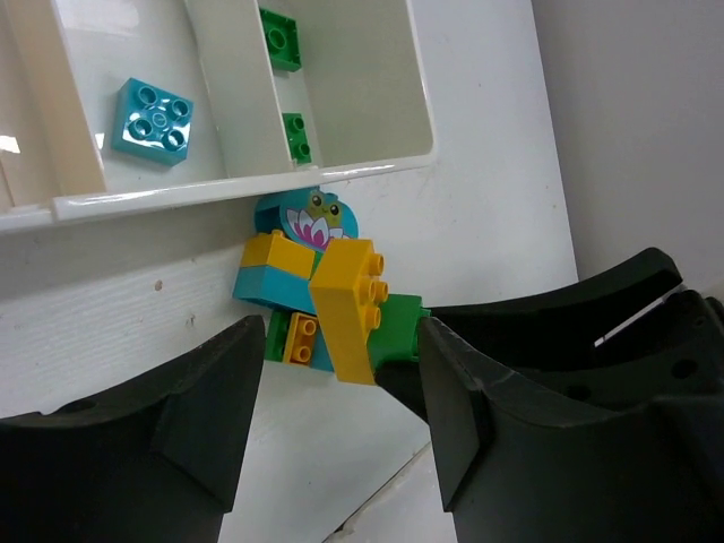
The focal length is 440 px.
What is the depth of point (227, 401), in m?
0.107
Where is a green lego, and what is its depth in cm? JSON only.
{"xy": [279, 28], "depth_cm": 28.9}
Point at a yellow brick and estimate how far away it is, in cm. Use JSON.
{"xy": [302, 325], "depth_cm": 26.5}
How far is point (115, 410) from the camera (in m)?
0.072
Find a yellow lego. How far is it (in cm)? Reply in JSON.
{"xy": [347, 291], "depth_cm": 17.1}
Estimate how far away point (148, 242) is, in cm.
23.7
